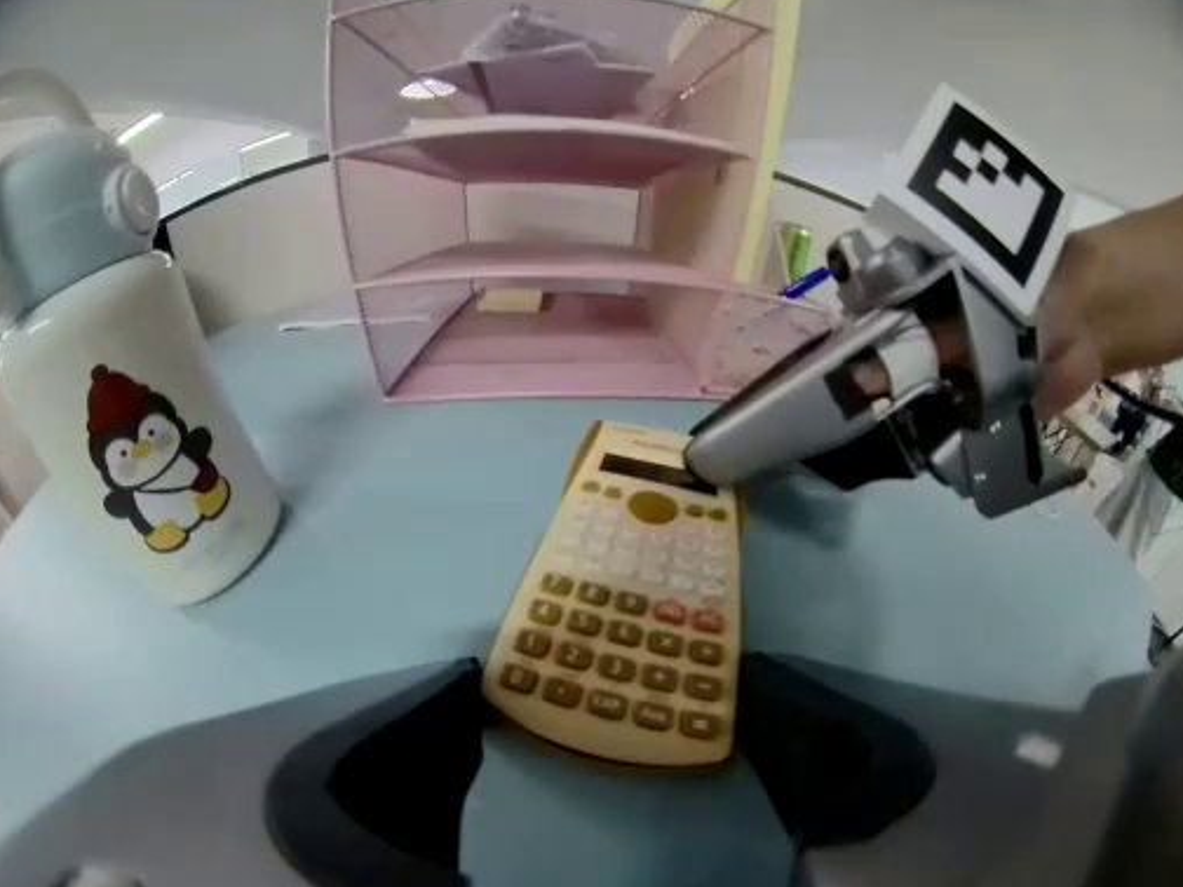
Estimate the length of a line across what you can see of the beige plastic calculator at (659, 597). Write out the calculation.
Actual size ≈ 7.2 cm
Endpoints: (521, 580), (738, 607)
Size in pixels = sqrt((738 - 521)^2 + (607 - 580)^2) = 219 px
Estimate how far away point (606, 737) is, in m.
0.079
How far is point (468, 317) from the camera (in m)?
0.368
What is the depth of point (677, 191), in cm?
25.6
